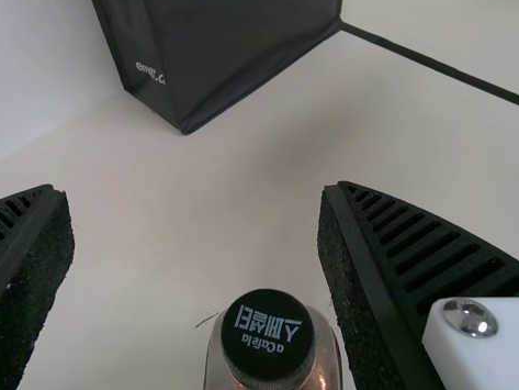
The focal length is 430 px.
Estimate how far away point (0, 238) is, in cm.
9.7
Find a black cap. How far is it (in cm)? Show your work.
Pixel: (266, 325)
Edge pixels: (222, 342), (313, 342)
Apparent size = 313 - 222 = 91 px
True size: about 3.6 cm
Depth = focal length * true size / apparent size = 430 * 3.6 / 91 = 17.0 cm
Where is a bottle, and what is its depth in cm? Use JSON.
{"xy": [273, 358], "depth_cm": 16.4}
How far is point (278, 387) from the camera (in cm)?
16.2
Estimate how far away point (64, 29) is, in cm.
47.4
